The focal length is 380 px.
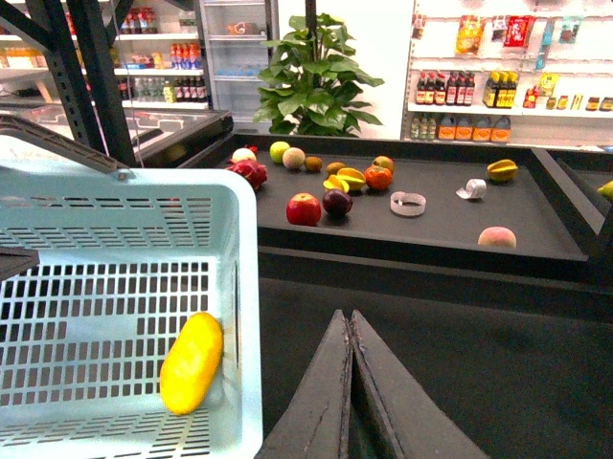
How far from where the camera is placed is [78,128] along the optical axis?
2.606 ft

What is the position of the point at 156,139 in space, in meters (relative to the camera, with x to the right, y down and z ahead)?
(-0.519, -0.329, 1.311)

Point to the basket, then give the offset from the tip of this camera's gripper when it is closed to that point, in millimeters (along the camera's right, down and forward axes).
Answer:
(243,287), offset (-67, 27, 258)

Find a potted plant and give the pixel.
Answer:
[316,86]

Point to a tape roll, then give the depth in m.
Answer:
(407, 203), 1.112 m

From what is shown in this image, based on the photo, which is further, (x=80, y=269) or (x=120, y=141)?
(x=120, y=141)

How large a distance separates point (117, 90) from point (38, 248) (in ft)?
1.512

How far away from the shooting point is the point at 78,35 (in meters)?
0.730

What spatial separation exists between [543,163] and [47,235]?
1.307m

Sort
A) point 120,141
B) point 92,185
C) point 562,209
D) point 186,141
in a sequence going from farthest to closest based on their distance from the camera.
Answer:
point 186,141, point 562,209, point 120,141, point 92,185

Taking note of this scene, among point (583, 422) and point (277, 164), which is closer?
point (583, 422)

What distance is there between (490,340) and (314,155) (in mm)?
1012

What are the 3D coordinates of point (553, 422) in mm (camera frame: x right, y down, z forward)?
(54, 41, 82)

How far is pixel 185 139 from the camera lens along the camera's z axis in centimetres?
134.1

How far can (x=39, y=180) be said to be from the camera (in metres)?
0.338

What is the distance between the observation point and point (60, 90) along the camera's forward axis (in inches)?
29.88

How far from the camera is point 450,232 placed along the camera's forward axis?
986 mm

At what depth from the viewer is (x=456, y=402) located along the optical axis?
0.567m

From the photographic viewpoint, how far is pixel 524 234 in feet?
3.157

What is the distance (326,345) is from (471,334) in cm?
68.0

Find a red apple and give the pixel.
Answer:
(304, 208)

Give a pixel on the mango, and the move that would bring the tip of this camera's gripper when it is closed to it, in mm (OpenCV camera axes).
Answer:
(192, 364), offset (-145, 134, 353)
